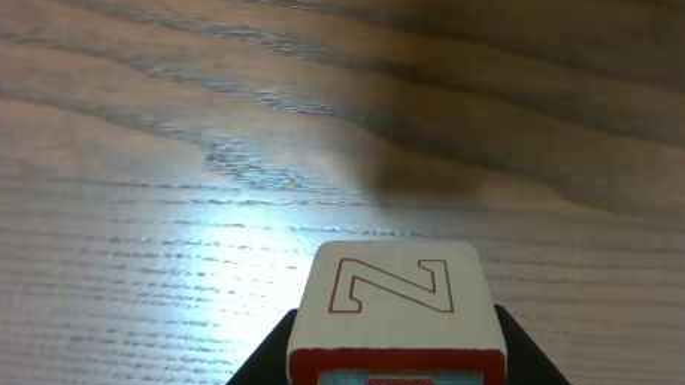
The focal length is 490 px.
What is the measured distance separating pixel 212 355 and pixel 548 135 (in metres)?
0.11

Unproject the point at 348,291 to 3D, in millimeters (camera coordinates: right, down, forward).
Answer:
(1, 16, 80)

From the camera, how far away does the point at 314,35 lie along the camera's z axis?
4.69 inches

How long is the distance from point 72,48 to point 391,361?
0.367 ft

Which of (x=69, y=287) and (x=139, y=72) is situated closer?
(x=139, y=72)

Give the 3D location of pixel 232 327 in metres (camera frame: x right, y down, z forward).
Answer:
(-0.031, 0.039, 0.146)

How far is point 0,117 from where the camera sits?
134 mm

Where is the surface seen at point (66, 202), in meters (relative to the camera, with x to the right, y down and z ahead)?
(-0.075, 0.002, 0.139)

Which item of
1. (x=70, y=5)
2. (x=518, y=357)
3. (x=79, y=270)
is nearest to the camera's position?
(x=518, y=357)

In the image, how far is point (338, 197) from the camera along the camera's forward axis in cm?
13.1

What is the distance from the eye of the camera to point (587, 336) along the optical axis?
0.445ft

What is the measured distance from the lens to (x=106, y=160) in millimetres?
134

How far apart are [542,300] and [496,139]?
4.9 centimetres

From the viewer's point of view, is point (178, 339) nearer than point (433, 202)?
No

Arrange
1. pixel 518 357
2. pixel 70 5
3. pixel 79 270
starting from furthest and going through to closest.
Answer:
pixel 79 270 → pixel 70 5 → pixel 518 357

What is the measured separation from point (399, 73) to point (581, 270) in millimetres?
74

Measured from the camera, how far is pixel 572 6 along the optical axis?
11.0 cm

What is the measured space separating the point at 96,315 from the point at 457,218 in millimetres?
108

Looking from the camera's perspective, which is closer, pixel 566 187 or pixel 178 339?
pixel 566 187

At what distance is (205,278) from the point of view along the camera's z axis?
142 mm

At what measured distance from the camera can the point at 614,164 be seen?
0.12 m

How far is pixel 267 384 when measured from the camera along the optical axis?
0.07 meters

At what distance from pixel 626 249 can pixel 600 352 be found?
0.03 metres
